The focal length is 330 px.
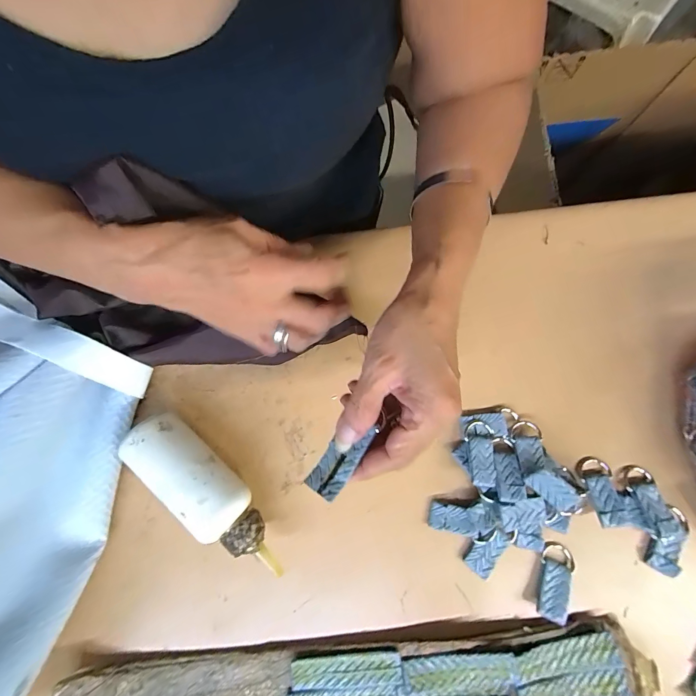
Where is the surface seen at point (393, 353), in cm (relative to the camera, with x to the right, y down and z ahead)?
(2.4, 0.3, 17.0)

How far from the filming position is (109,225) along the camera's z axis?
0.595 ft

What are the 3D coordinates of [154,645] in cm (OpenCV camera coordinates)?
(-14.1, 21.7, 23.9)

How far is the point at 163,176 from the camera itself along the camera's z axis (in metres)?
0.192

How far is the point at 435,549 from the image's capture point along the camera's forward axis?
0.846ft

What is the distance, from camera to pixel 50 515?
0.228 metres

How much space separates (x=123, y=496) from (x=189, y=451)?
0.080m

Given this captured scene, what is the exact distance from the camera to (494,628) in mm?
241

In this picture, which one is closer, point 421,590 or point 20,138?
point 20,138

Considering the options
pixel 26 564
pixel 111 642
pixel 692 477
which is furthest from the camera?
pixel 692 477

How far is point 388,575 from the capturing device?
0.255m

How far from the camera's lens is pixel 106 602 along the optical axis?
24.8 cm

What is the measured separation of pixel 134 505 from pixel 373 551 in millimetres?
193

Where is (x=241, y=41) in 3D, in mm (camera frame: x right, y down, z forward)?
(-49, -140, 150)

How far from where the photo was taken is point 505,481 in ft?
0.832

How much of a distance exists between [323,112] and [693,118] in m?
0.960

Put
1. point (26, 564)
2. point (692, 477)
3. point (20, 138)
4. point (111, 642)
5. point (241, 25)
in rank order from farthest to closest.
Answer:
point (692, 477) > point (111, 642) > point (26, 564) > point (20, 138) > point (241, 25)

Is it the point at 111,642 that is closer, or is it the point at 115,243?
the point at 115,243

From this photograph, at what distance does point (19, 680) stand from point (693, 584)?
46.9 centimetres

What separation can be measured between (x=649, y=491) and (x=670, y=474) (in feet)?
0.103

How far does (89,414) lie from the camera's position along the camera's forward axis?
0.248 metres

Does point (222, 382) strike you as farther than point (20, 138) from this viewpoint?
Yes

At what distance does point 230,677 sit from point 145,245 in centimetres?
29.8
